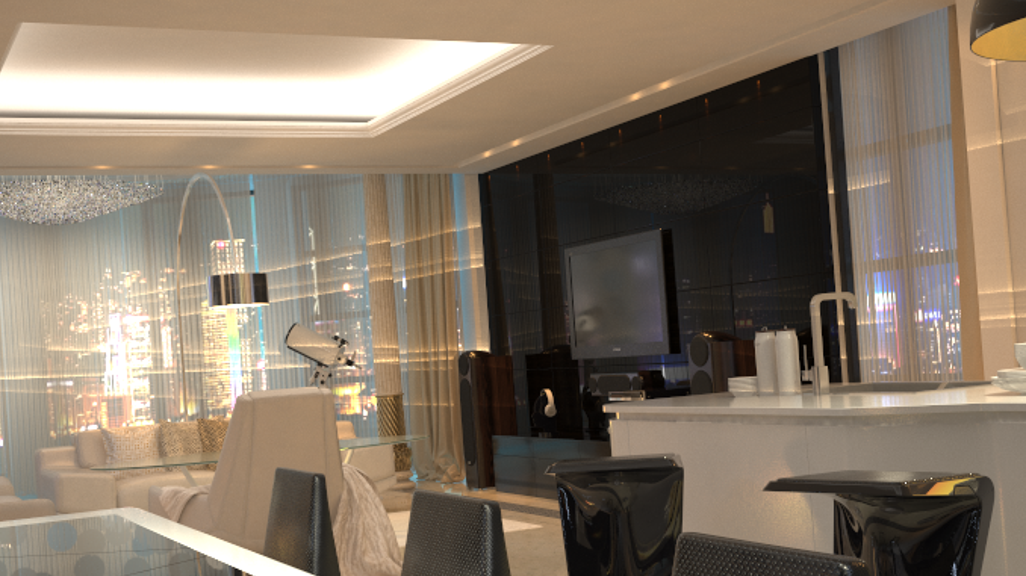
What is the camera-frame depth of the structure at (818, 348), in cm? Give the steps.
Edges: (825, 292), (825, 390)
Real span across the line of sight ≈ 30.4 cm
Apparent span = 390 − 292 = 98 px
Focal length ≈ 1340 px
Depth = focal length × real span ÷ apparent span = 1340 × 30.4 ÷ 98 = 415.7 cm
